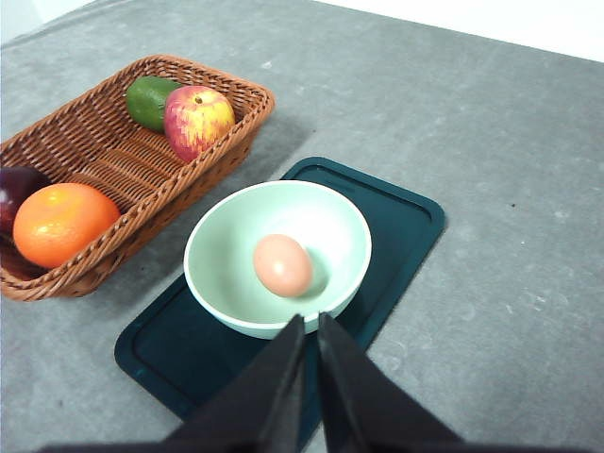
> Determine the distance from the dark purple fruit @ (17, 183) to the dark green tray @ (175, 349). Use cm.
20.3 cm
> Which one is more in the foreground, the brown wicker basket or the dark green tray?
the dark green tray
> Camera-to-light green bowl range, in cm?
33.8 cm
